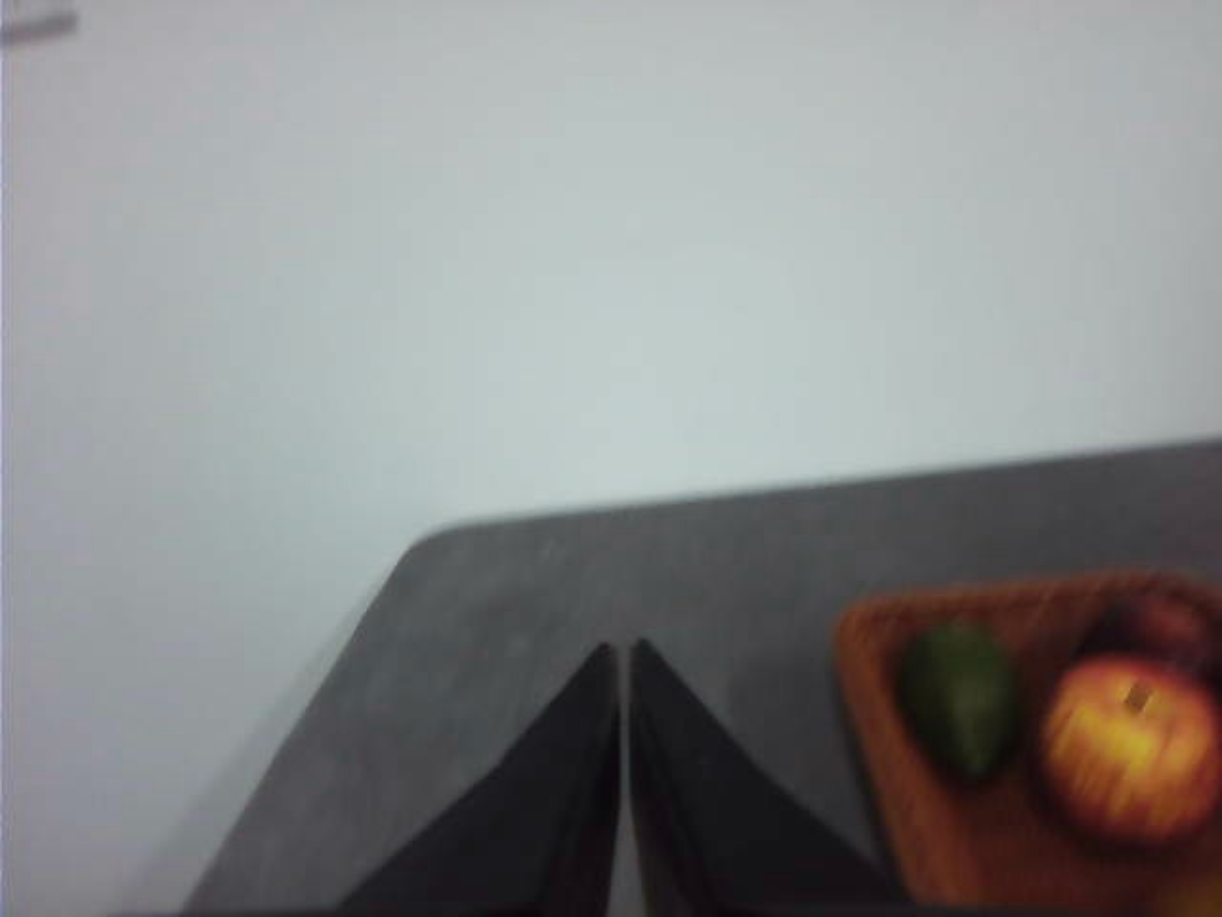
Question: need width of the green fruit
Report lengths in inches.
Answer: 2.1 in.

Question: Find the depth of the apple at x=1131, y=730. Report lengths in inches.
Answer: 13.3 in.

